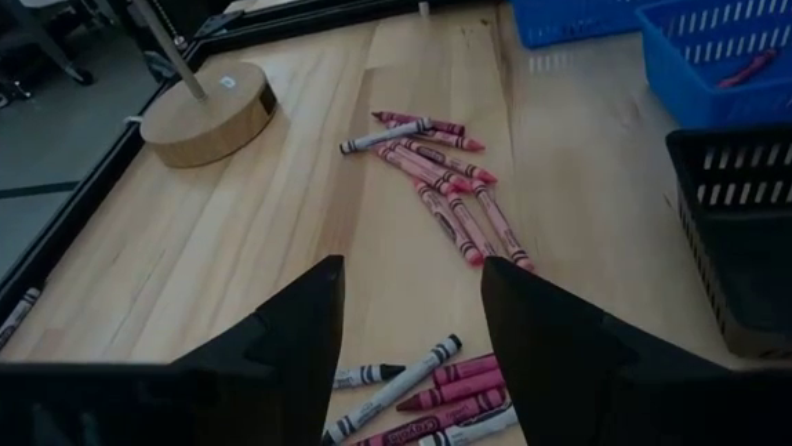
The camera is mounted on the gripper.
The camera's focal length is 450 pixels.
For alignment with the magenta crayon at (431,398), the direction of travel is right.
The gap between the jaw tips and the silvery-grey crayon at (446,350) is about 14.1 cm.
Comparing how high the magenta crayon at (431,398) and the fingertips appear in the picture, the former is lower.
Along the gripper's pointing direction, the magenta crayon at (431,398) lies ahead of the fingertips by 7.7 cm.
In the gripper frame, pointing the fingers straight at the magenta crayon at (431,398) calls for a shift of 1.6 cm right and 11.1 cm down.
